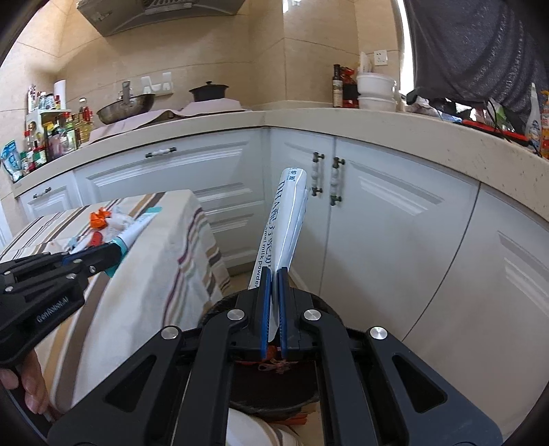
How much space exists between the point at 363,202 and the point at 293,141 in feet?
1.058

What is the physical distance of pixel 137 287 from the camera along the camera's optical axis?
203 mm

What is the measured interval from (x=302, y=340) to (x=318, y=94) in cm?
101.5

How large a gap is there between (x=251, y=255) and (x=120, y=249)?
901 millimetres

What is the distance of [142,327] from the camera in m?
0.171

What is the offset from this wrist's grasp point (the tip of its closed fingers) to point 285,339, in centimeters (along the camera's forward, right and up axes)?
(-5.9, 0.3, -0.7)

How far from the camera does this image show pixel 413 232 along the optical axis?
0.313 meters

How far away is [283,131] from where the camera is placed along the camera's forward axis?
2.218ft

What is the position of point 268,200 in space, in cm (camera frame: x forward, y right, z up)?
(92.2, -2.7, 9.3)

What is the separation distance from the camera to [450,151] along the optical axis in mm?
193

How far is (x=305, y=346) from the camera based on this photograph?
0.217ft

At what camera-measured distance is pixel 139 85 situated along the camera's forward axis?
80.6 centimetres

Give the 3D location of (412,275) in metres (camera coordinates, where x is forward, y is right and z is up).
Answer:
(0.327, 0.257, -0.101)

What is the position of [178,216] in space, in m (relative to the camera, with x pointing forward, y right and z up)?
(0.366, -0.181, 0.009)

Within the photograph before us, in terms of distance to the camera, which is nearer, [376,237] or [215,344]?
[215,344]

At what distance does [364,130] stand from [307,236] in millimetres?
426

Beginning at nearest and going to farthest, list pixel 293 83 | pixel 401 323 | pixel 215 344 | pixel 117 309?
pixel 215 344 < pixel 117 309 < pixel 401 323 < pixel 293 83

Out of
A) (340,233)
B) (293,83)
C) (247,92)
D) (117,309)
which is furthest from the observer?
(247,92)

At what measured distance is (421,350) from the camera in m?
0.301

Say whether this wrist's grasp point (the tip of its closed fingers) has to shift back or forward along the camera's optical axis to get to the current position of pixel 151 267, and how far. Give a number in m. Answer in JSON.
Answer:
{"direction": "forward", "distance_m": 0.107}

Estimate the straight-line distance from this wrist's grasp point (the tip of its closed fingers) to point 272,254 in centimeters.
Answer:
1.7

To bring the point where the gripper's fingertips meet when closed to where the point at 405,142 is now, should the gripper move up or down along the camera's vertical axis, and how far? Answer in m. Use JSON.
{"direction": "up", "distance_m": 0.156}

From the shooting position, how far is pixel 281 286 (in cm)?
10.3

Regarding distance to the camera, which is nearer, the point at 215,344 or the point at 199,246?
the point at 215,344

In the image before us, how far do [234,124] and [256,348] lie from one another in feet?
2.501

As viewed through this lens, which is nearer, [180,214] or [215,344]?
[215,344]

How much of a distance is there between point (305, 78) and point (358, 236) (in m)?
0.747
